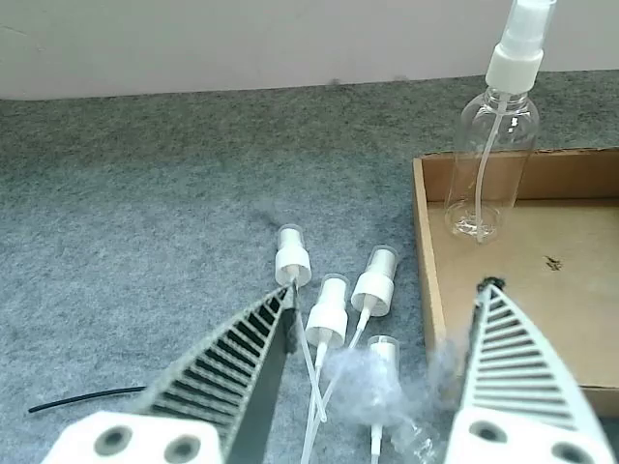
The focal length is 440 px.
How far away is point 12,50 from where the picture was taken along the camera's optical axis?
0.436 metres

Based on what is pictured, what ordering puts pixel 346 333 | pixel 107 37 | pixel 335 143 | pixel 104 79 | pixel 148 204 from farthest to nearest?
pixel 104 79 → pixel 107 37 → pixel 335 143 → pixel 148 204 → pixel 346 333

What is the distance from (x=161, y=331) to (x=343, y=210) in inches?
5.85

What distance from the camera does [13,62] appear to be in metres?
0.446

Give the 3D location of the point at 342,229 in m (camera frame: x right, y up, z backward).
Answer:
(0.024, 0.002, -0.308)

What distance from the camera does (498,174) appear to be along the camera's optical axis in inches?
9.71

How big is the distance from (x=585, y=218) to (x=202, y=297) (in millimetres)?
256

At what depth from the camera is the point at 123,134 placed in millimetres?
413

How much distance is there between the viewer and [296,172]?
35.3cm

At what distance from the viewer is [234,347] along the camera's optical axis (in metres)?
0.098

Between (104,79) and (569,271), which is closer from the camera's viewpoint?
(569,271)

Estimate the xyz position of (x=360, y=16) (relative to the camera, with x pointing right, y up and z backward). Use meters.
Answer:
(0.045, 0.189, -0.386)

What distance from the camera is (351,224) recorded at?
1.017ft

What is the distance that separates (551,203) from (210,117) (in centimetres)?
29.9

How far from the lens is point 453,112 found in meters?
0.383

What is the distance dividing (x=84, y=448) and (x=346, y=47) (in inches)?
15.86

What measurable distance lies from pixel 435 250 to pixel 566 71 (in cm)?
25.2

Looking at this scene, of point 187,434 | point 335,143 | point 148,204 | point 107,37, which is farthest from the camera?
point 107,37

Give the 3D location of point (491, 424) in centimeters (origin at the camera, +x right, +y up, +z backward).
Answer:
(3.0, -3.2, -7.3)

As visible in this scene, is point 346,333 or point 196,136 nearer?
point 346,333

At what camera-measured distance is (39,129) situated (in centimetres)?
43.5

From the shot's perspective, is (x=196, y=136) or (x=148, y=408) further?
(x=196, y=136)

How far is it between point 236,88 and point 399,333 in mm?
310
